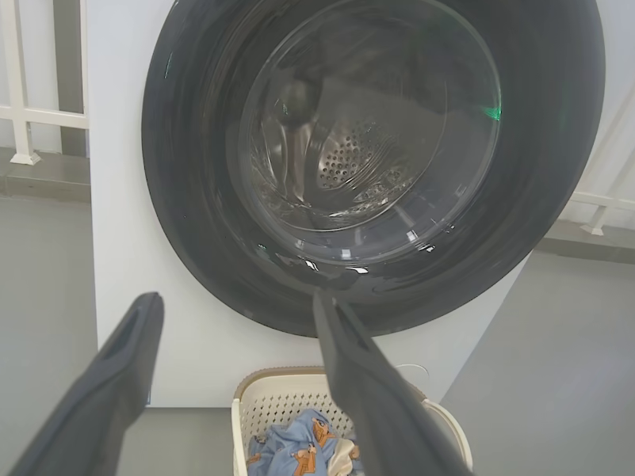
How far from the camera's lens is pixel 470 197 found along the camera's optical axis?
520 millimetres

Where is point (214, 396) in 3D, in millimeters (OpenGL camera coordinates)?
(-161, -254, -587)

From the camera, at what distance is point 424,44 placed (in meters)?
0.44

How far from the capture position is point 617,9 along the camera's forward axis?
473 millimetres

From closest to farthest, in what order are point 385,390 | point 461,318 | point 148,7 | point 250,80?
point 385,390
point 148,7
point 250,80
point 461,318

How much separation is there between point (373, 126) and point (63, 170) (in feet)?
3.58

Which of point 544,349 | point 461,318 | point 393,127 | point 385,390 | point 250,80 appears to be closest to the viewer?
point 385,390

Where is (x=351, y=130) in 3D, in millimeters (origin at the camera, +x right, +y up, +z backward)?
(40, 130, -494)

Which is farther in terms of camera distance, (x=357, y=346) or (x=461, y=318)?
(x=461, y=318)

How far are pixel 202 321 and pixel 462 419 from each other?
55.5 centimetres

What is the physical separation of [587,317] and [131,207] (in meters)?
1.40

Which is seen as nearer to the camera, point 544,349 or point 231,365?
point 231,365

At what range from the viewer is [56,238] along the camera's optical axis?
0.95m

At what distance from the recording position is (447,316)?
0.63 m

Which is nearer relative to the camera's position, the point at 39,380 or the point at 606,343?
the point at 39,380

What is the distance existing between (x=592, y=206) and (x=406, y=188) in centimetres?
176.8

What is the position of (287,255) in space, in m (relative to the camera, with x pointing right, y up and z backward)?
(-0.038, -0.024, -0.494)

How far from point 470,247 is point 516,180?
9.4 cm

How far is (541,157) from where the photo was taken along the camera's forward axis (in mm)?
485

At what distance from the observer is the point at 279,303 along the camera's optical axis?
488 millimetres

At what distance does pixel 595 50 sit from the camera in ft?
1.39

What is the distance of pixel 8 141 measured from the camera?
3.864ft

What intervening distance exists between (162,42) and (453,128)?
34.1cm
